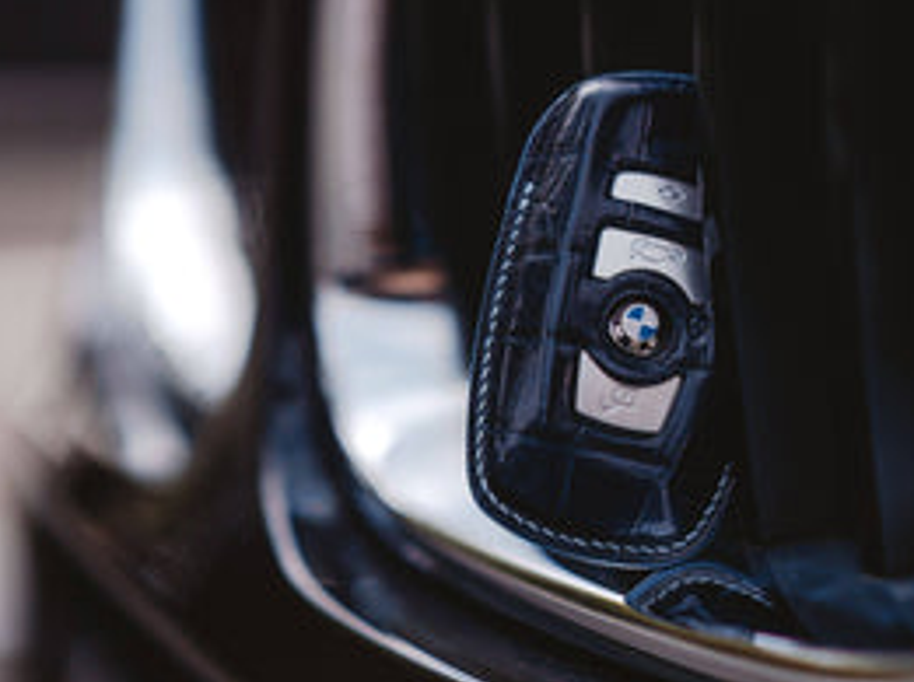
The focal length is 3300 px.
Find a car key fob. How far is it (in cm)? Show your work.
Position in the image: (604, 334)
Edges: (597, 564), (614, 75)
Span in pixels = √((614 − 597)² + (564 − 75)²) = 489 px
Actual span ≈ 9.0 cm
Distance = focal length × actual span ÷ span in pixels = 3300 × 9.0 ÷ 489 = 60.7 cm
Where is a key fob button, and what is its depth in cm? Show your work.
Position in the image: (653, 260)
Edges: (600, 246), (705, 278)
Span in pixels = √((705 − 600)² + (278 − 246)²) = 110 px
Actual span ≈ 2.0 cm
Distance = focal length × actual span ÷ span in pixels = 3300 × 2.0 ÷ 110 = 60.0 cm
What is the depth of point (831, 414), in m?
0.61
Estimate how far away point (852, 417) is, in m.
0.61
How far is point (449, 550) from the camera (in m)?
0.65
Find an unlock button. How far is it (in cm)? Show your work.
Position in the image: (621, 400)
Edges: (576, 386), (670, 410)
Span in pixels = √((670 − 576)² + (410 − 386)²) = 97 px
Actual span ≈ 1.8 cm
Distance = focal length × actual span ÷ span in pixels = 3300 × 1.8 ÷ 97 = 61.2 cm
